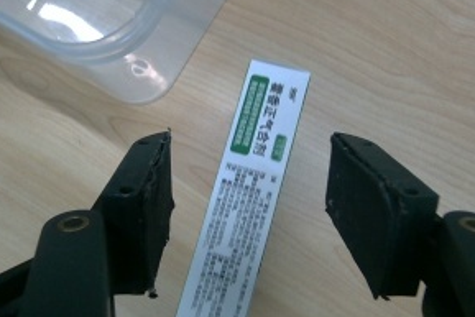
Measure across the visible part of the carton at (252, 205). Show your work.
Physical size ≈ 2.7 cm
Edges: (212, 194), (274, 211)
Apparent size = √((274 − 212)² + (211 − 194)²) = 64 px
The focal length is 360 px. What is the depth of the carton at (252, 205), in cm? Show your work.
Depth = focal length × physical size / apparent size = 360 × 2.7 / 64 = 15.2 cm
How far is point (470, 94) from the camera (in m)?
0.248
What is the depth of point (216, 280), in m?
0.144
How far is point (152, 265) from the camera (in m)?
0.077
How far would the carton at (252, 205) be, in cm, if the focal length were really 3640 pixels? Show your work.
Depth = focal length × physical size / apparent size = 3640 × 2.7 / 64 = 153.6 cm
